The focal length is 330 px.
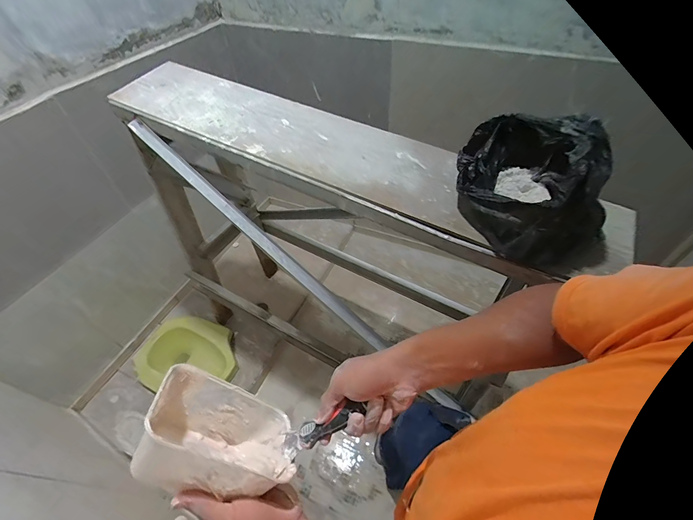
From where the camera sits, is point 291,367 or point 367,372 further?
point 291,367

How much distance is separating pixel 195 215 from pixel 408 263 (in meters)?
1.143

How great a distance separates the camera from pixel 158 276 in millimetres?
1487

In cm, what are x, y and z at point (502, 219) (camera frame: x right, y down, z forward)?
(24.1, -6.2, 50.6)

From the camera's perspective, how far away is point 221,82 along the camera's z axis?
0.820 m

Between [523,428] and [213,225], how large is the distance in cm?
110.8

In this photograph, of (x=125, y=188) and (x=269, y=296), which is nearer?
(x=125, y=188)

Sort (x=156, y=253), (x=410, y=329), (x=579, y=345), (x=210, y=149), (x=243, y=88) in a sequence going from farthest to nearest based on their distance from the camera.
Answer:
(x=410, y=329)
(x=156, y=253)
(x=243, y=88)
(x=210, y=149)
(x=579, y=345)

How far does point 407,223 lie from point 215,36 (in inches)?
57.35

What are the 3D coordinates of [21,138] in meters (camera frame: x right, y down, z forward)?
(-0.977, -0.364, 0.985)

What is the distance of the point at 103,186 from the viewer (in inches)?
47.31

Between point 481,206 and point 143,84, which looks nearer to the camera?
point 481,206

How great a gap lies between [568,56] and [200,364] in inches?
89.03

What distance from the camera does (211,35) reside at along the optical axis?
1.457 metres

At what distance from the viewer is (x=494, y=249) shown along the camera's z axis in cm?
53.6

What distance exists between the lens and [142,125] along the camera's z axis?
0.771 metres

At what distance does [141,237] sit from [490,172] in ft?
4.513

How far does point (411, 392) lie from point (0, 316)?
1.389m

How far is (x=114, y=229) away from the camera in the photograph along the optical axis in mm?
1287

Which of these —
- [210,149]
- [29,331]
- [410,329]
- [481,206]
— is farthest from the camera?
[410,329]

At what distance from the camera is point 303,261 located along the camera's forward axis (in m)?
1.678

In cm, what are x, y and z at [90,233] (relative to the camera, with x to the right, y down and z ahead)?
(-96.2, -9.8, 123.0)

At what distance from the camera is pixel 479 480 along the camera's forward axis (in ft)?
0.994
